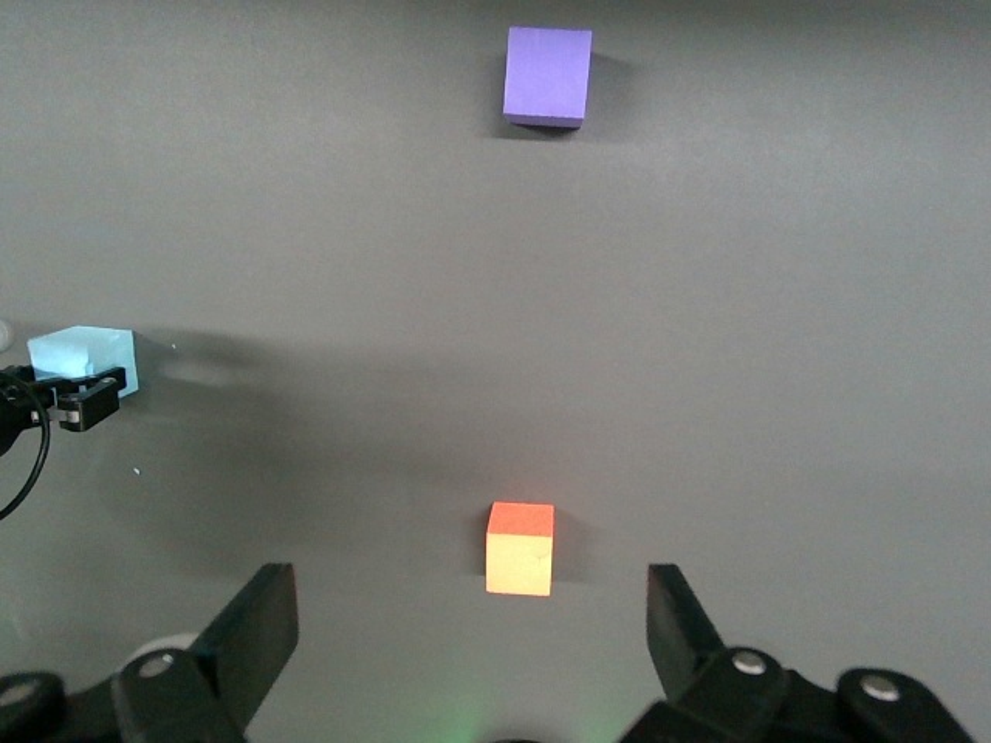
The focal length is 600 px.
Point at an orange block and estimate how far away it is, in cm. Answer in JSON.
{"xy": [522, 547], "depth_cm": 54.1}
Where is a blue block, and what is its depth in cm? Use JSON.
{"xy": [92, 356], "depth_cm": 54.1}
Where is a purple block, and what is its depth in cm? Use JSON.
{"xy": [550, 76], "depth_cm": 43.4}
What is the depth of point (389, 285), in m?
0.548
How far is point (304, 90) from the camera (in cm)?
51.0
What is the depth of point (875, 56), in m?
0.463
